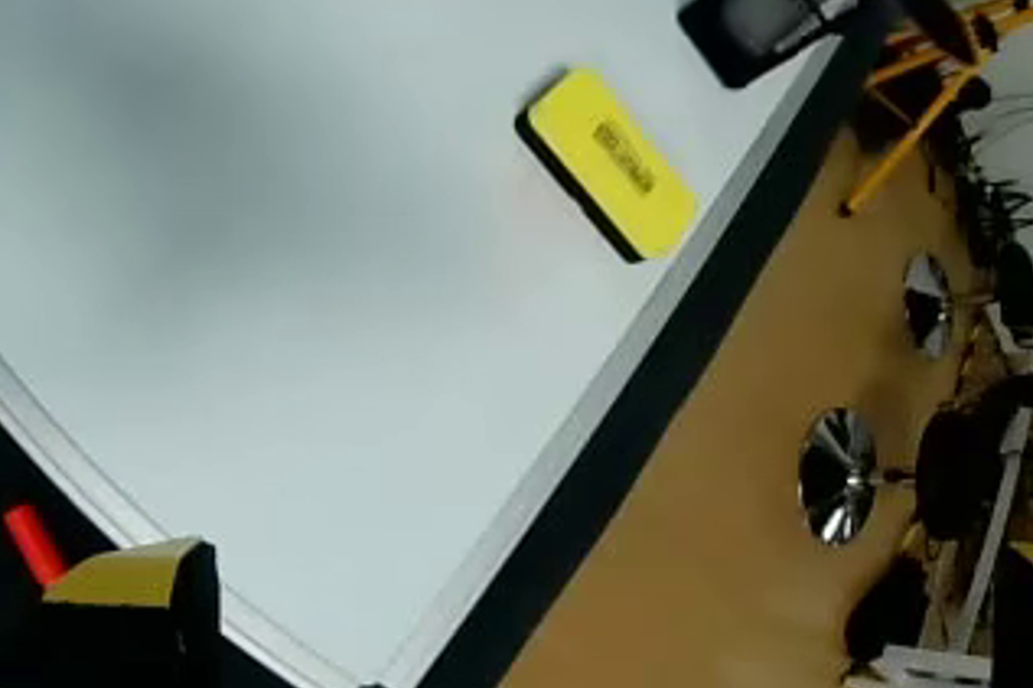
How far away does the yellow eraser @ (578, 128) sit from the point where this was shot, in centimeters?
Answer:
36.1 cm from the camera.
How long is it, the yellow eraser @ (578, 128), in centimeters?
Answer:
About 11.0 cm, I think.
